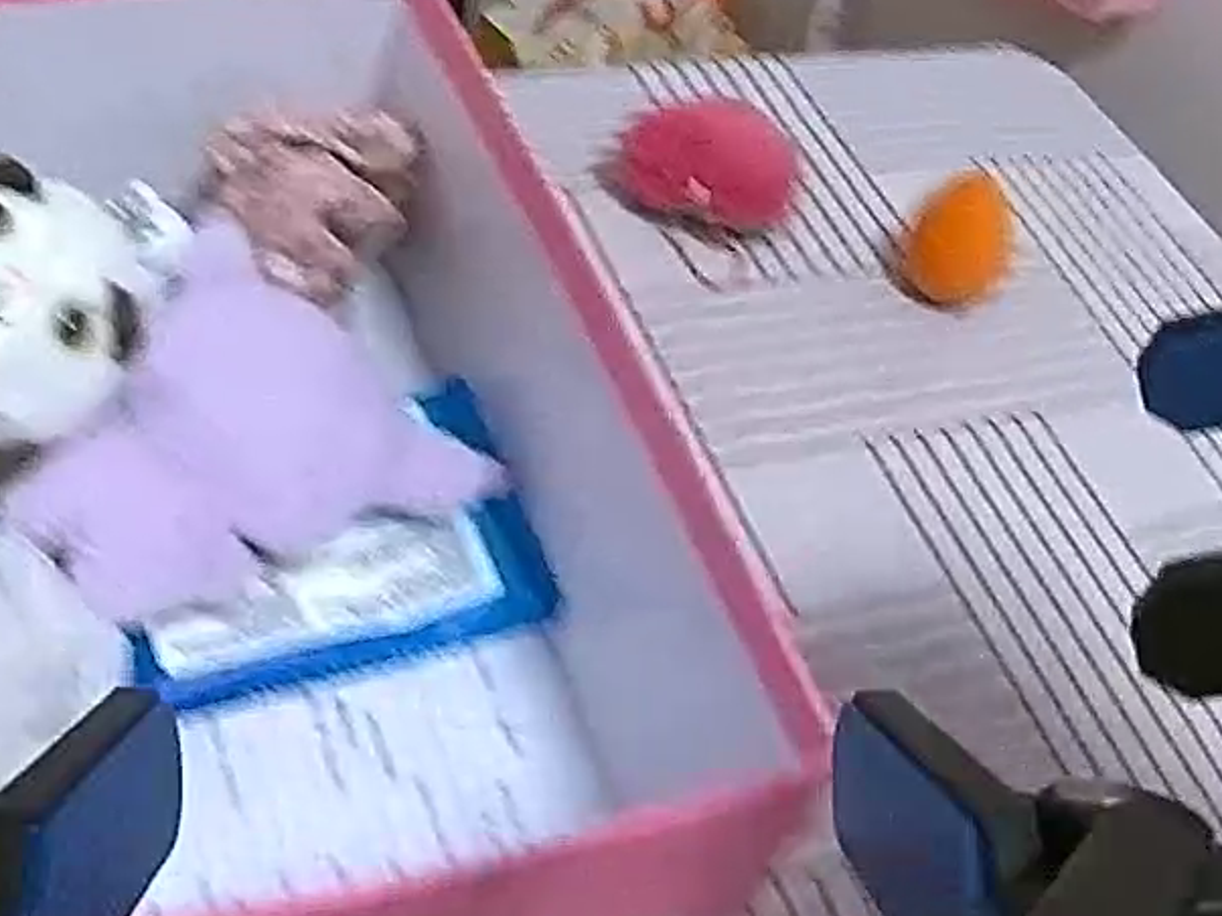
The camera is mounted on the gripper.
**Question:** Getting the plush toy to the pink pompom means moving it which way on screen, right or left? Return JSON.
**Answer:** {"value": "right"}

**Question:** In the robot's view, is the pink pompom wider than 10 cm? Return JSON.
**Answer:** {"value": false}

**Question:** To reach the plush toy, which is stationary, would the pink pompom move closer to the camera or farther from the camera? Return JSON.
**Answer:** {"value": "closer"}

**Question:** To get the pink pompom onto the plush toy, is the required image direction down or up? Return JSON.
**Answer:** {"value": "down"}

